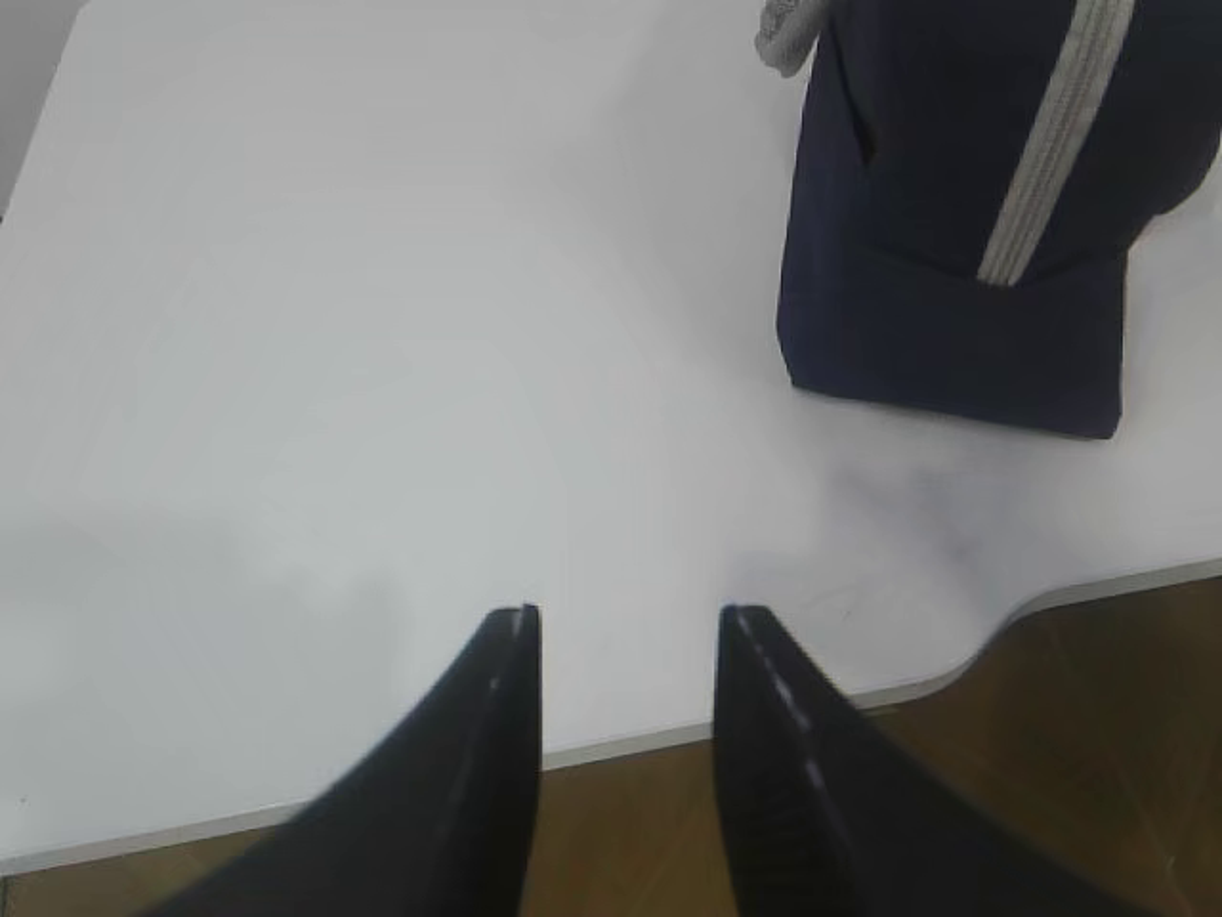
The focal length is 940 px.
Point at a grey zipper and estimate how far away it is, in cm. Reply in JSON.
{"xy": [1096, 37], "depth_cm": 26.6}
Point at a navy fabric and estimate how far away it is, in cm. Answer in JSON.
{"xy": [927, 90], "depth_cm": 29.2}
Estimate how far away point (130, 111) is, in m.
0.601
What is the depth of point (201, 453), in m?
0.432
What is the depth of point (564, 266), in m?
0.491
